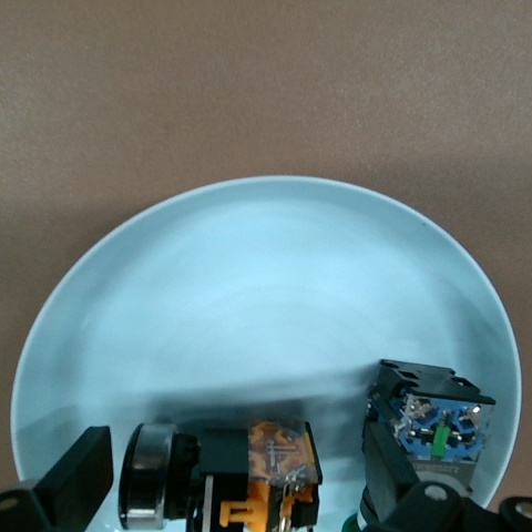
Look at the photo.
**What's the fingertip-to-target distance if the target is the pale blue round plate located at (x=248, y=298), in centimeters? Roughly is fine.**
5 cm.

